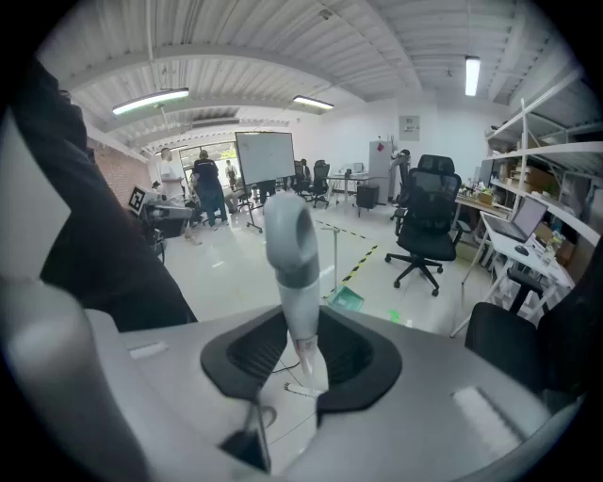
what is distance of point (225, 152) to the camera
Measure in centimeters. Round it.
About 532 cm
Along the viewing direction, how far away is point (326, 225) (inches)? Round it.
About 99 in
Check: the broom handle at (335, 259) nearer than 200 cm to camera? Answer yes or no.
Yes
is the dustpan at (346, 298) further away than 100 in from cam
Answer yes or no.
No
